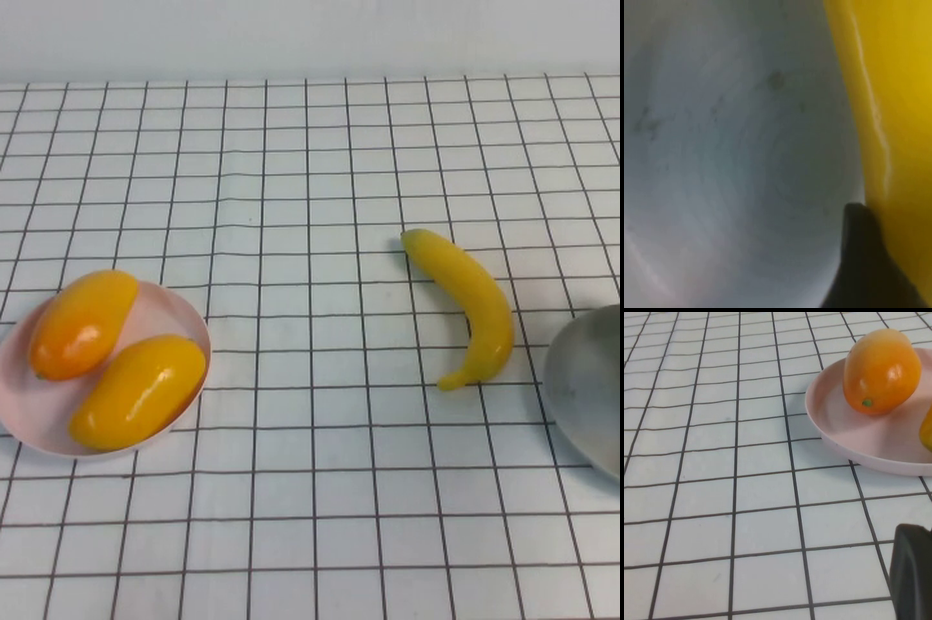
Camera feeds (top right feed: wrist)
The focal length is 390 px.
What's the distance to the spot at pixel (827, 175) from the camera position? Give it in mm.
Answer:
About 170 millimeters.
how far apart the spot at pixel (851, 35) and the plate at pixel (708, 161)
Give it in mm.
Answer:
About 89 millimeters.
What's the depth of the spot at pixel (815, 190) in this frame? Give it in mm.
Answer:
About 172 millimeters.
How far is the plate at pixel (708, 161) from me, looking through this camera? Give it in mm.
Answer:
About 168 millimeters.
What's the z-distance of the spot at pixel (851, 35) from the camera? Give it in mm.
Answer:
About 103 millimeters.
